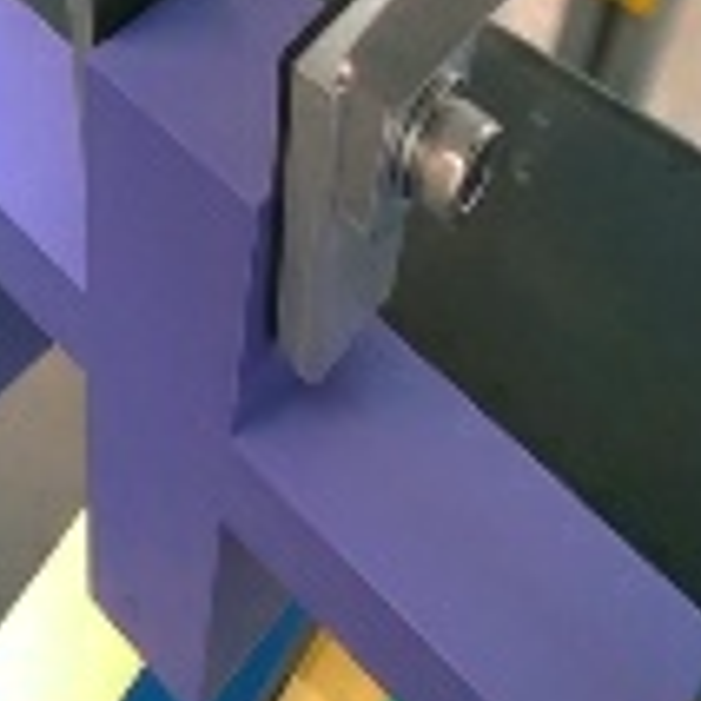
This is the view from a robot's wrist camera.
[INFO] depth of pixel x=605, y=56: 0.46 m
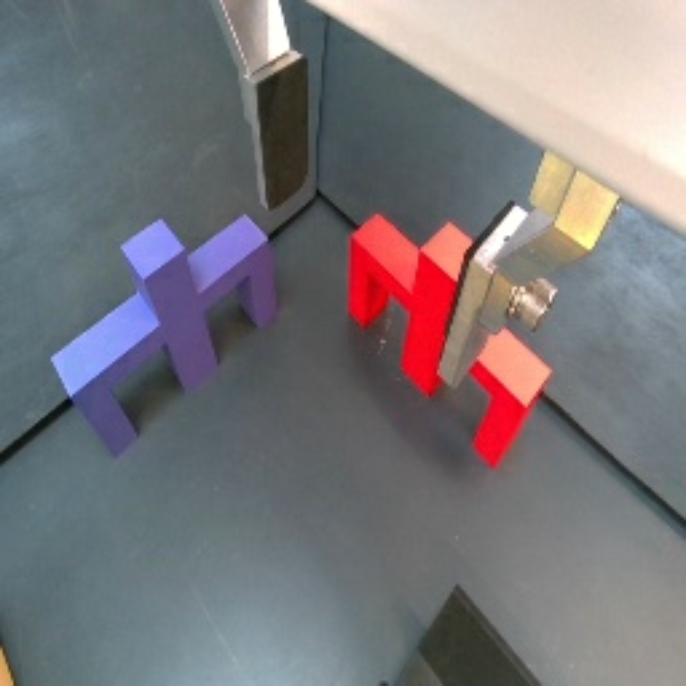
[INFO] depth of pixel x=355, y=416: 0.33 m
